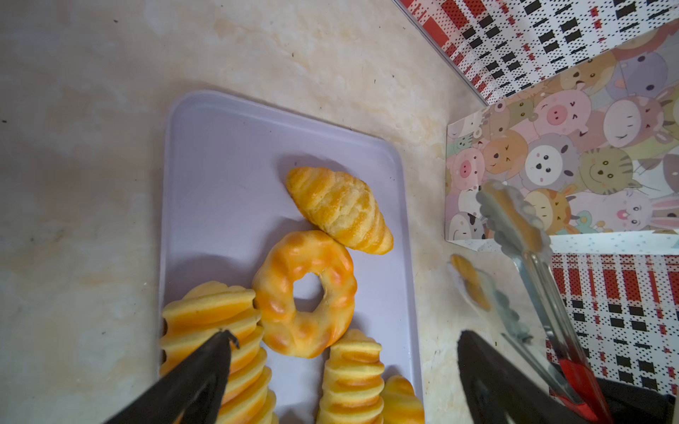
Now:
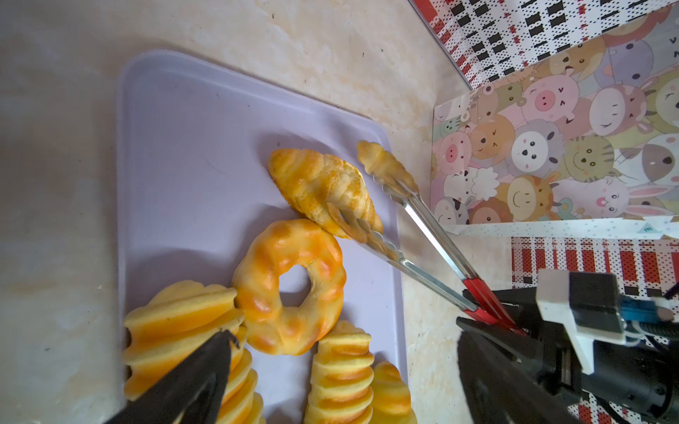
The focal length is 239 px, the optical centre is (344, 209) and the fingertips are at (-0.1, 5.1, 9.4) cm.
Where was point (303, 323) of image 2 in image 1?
[314, 327]
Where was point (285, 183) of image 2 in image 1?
[300, 198]
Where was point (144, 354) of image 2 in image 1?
[176, 341]
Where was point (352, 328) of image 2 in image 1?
[363, 337]
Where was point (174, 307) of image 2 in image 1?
[202, 301]
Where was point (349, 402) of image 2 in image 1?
[359, 409]
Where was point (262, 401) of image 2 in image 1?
[275, 398]
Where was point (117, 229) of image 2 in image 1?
[161, 235]
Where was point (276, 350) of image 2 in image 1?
[289, 350]
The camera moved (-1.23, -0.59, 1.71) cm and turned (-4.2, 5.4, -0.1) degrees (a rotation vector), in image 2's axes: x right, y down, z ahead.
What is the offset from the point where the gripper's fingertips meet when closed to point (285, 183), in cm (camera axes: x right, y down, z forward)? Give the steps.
Same point in image 1: (300, 198)
Lens distortion: small
Without the rotation = (300, 198) rotated by (4.2, -5.4, 0.1) degrees = (276, 180)
Parallax in x = 276 − 285 = -9 px, too small to triangulate
Depth by eye ≈ 19.8 cm
Right of the camera ≈ -4.9 cm
Down from the camera ≈ -2.0 cm
Offset = (right, down, depth) − fingertips = (-4.9, -2.0, 19.8) − (-0.1, 5.1, 9.4) = (-4.8, -7.1, 10.4) cm
Between the fingers? no
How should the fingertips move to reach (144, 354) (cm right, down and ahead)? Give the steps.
Same point in image 1: (176, 341)
Lens distortion: small
Without the rotation = (176, 341) rotated by (4.2, -5.4, 0.1) degrees = (147, 327)
Parallax in y = 327 − 354 = -27 px
Pixels from centre = 327 − 209 = 118 px
Depth = (focal length × move down − pixels from centre × move ahead) ÷ parallax = (239 × (-0.59) − 118 × 1.71) ÷ (-27) = (-141.01 − 201.78) ÷ (-27) = -342.79 ÷ (-27) = 12.7 cm
Right of the camera ≈ -10.7 cm
Down from the camera ≈ 7.2 cm
Offset = (right, down, depth) − fingertips = (-10.7, 7.2, 12.7) − (-0.1, 5.1, 9.4) = (-10.6, 2.1, 3.3) cm
Between the fingers? no
